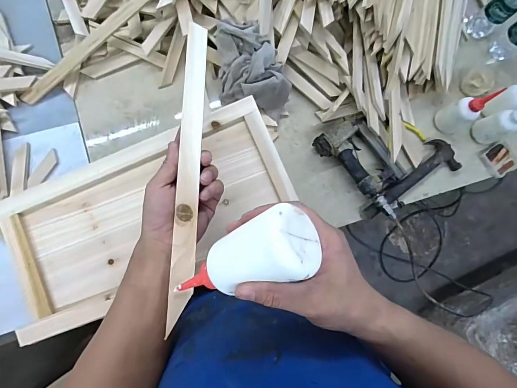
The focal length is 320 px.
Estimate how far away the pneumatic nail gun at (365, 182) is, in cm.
75.1
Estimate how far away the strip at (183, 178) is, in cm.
40.5
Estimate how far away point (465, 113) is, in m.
0.71
